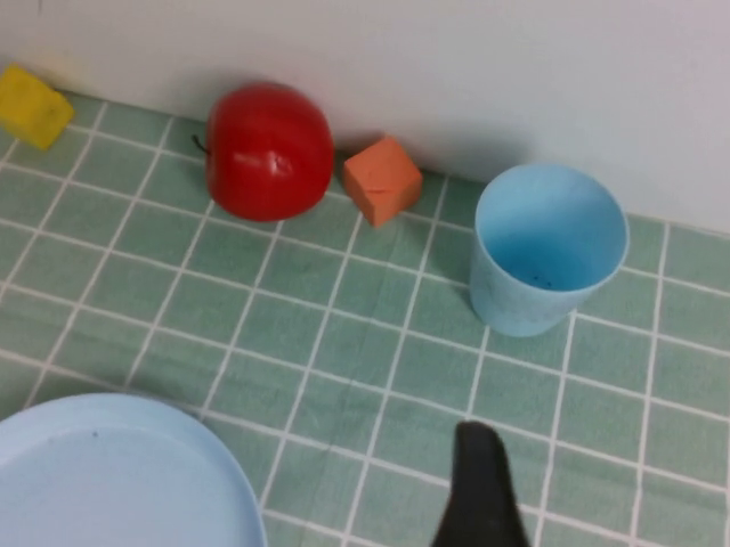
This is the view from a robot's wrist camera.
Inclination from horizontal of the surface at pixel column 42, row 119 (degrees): 75
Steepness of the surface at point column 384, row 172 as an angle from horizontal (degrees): 5
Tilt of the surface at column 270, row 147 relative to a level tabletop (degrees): 38
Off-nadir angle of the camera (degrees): 30
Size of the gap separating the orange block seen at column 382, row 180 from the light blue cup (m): 0.060
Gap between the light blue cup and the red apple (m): 0.101
